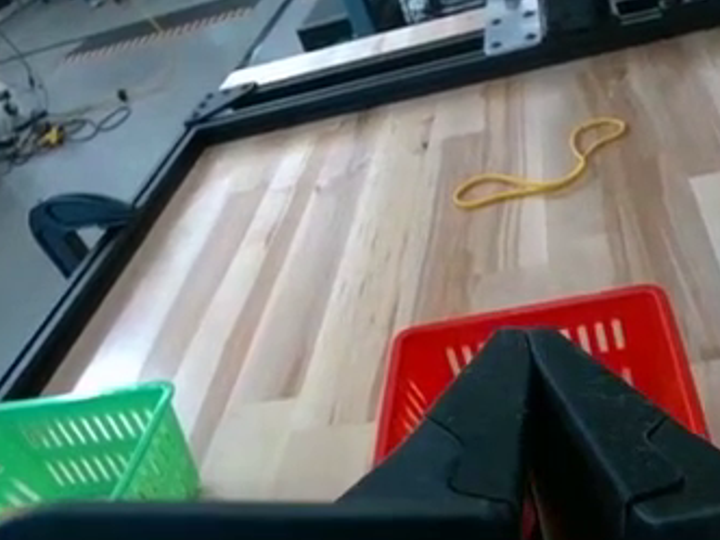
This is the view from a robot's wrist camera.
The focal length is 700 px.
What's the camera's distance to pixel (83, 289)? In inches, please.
20.7 in
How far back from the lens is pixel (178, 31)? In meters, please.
4.698 m
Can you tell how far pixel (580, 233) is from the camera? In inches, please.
15.5 in
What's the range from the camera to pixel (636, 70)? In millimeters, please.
517 mm
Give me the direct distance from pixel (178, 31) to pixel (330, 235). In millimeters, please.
4616 mm
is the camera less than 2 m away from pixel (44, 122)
no
